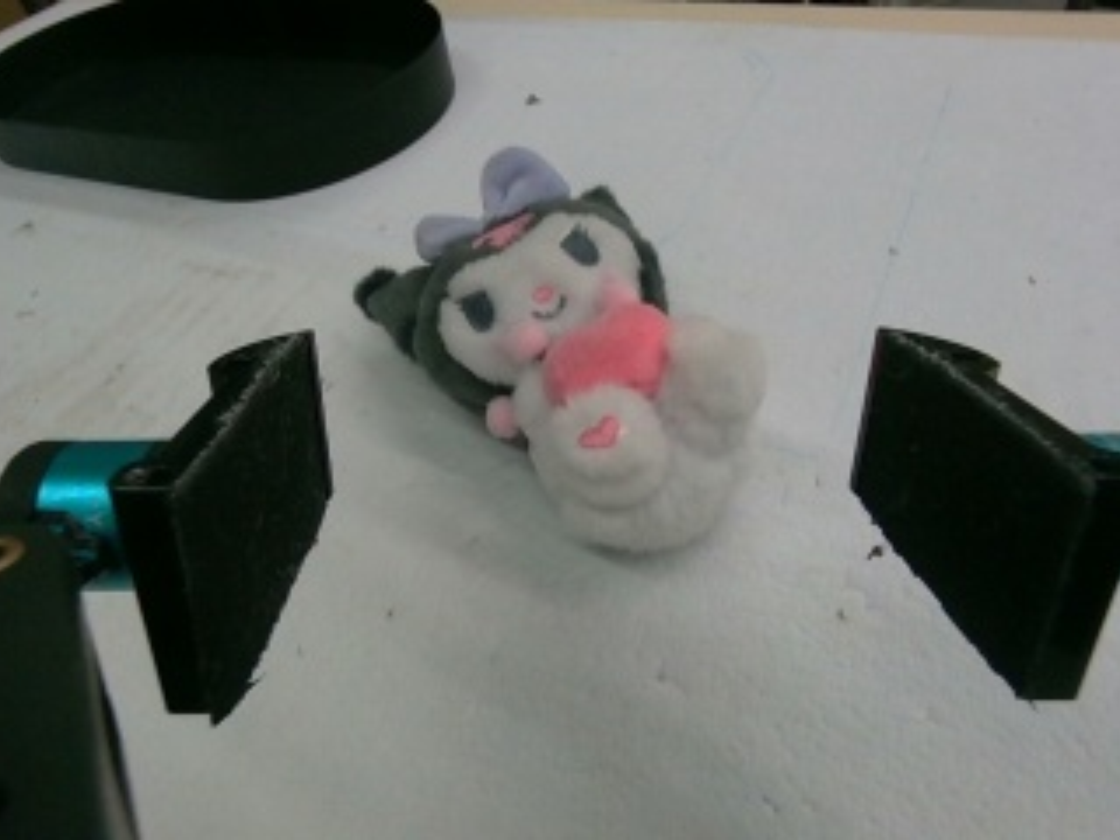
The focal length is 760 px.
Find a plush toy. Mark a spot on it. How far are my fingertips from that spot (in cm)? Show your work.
Where the fingertips would meet: pixel (591, 463), depth ≈ 11.2 cm
Plush toy: pixel (530, 320), depth ≈ 17.8 cm
Forward = object depth - fingertip depth = 17.8 - 11.2 = 6.6 cm
Right of the fingertips ≈ -0.9 cm
Down from the fingertips ≈ -3.0 cm
Straight-line distance = √(forward² + right² + down²) = √(6.6² + (-0.9)² + (-3.0)²) = 7.3 cm
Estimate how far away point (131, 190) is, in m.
0.362
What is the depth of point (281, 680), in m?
0.174
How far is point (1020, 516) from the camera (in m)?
0.077
